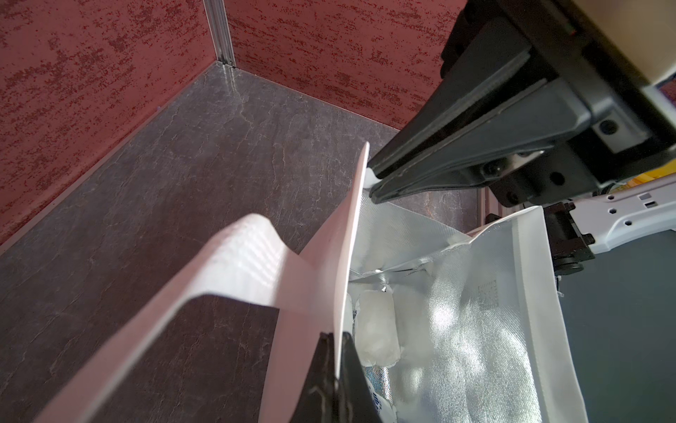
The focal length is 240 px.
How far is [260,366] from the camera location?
0.32 m

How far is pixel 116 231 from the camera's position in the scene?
374mm

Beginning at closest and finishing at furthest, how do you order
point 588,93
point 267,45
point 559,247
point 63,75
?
point 588,93 → point 559,247 → point 63,75 → point 267,45

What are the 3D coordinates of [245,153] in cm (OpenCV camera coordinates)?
(-18.5, -10.9, 48.8)

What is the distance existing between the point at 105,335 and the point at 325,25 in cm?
65.1

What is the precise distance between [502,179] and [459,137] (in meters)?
0.06

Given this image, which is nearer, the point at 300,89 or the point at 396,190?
the point at 396,190

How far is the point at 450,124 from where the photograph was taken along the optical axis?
113 millimetres

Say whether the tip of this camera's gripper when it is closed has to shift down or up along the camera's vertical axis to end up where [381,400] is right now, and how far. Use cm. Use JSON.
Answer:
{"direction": "down", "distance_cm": 18.2}

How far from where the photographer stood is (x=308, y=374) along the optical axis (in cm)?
7.2

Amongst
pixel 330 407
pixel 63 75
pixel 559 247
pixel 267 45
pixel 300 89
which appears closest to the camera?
pixel 330 407

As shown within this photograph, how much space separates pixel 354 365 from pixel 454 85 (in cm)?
10.9

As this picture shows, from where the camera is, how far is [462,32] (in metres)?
0.12

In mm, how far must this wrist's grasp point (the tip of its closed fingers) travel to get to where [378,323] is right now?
270

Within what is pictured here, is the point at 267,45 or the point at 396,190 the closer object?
the point at 396,190

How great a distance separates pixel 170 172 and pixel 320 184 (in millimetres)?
278

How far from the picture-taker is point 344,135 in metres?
0.56

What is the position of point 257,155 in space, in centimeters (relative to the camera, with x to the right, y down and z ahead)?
(-16.1, -10.5, 49.0)

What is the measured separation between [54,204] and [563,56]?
60.8cm

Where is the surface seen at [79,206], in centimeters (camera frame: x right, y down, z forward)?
(-41.5, -0.6, 38.3)

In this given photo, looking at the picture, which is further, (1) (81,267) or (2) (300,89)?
(2) (300,89)

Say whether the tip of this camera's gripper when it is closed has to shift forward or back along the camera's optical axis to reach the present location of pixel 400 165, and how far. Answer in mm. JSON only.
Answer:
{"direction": "forward", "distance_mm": 24}

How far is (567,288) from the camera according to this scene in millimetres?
454

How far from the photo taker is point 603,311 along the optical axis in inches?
17.41

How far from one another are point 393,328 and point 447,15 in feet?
1.77

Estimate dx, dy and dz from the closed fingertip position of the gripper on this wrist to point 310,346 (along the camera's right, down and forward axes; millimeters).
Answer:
(-10, 2, 2)

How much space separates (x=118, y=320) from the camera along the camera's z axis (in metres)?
0.32
